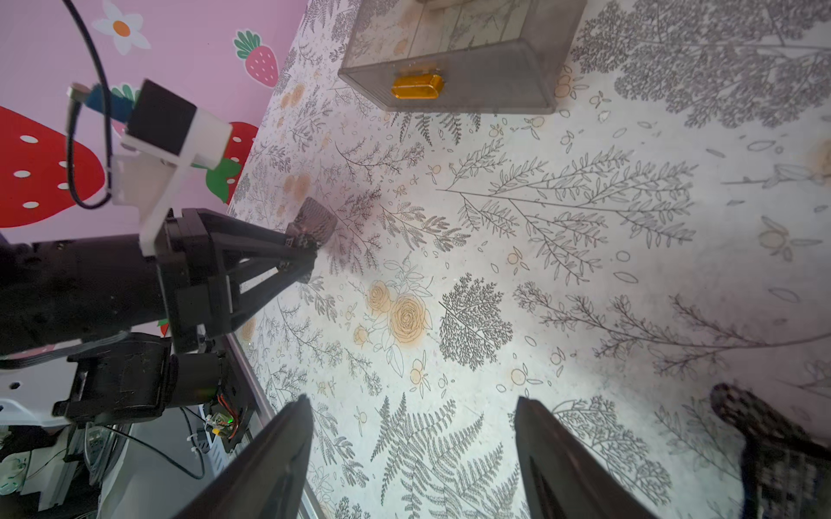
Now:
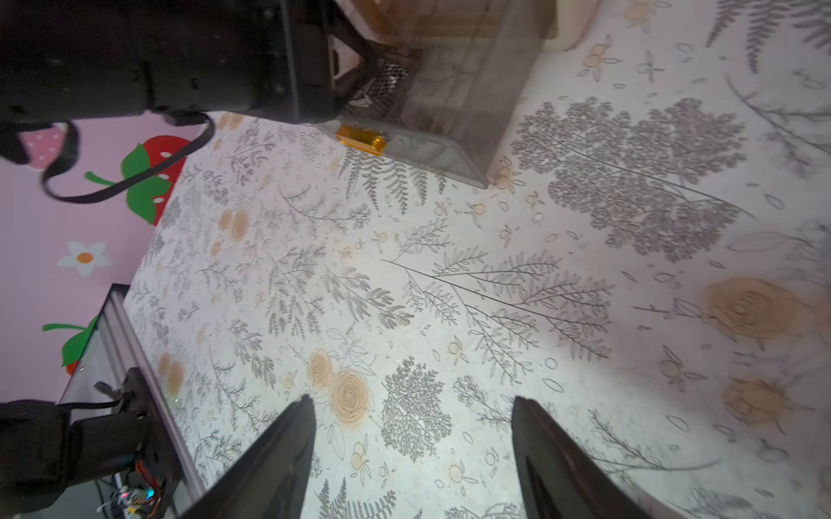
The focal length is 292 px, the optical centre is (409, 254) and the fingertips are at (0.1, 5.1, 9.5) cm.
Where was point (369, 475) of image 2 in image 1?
[428, 387]
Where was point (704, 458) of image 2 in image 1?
[821, 328]
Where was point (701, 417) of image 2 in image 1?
[815, 284]
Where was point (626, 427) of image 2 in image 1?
[716, 308]
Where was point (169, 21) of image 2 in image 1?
out of view
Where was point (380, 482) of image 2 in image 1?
[440, 392]
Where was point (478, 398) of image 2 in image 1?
[541, 302]
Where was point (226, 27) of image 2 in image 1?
out of view
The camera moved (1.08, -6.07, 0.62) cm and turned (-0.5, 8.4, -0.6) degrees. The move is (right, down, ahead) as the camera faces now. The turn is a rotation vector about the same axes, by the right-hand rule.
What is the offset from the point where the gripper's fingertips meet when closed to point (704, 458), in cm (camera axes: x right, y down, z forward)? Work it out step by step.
Match in image 1: (821, 328)
Lens distortion: small
Corrected for the turn = (821, 328) rotated by (0.5, -8.4, 0.6) degrees = (713, 317)
Parallax in y = 317 - 458 = -141 px
Pixels from centre = 317 - 254 = 63 px
Depth = (focal length * move down - pixels from centre * move ahead) / parallax = (292 * (-6.07) - 63 * 0.62) / (-141) = (-1772.44 - 39.06) / (-141) = -1811.5 / (-141) = 12.8 cm
Right of the camera ~ 13.0 cm
Down from the camera ~ 8.4 cm
Offset = (right, down, depth) - fingertips = (13.0, 8.4, 12.8) - (0.1, 5.1, 9.5) = (12.9, 3.3, 3.3) cm
Between the fingers? no
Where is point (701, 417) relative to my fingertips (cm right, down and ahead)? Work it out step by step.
Match in image 1: (815, 284)
Lens distortion: small
Corrected for the turn = (815, 284) rotated by (0.5, -8.4, 0.6) degrees = (710, 280)
Parallax in y = 280 - 417 = -137 px
Pixels from centre = 280 - 254 = 26 px
Depth = (focal length * move down - pixels from centre * move ahead) / parallax = (292 * (-6.07) - 26 * 0.62) / (-137) = (-1772.44 - 16.12) / (-137) = -1788.56 / (-137) = 13.1 cm
Right of the camera ~ 13.1 cm
Down from the camera ~ 6.8 cm
Offset = (right, down, depth) - fingertips = (13.1, 6.8, 13.1) - (0.1, 5.1, 9.5) = (13.0, 1.7, 3.6) cm
Between the fingers? no
